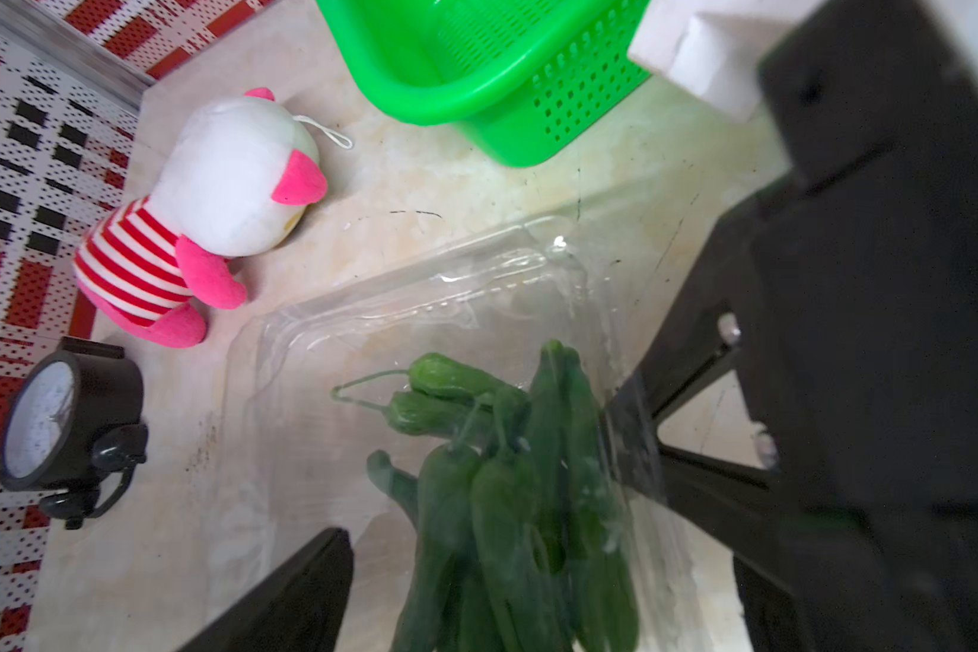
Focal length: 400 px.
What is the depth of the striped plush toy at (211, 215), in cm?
28.1
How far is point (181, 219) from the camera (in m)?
0.278
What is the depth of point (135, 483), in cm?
32.2
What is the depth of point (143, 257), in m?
0.284
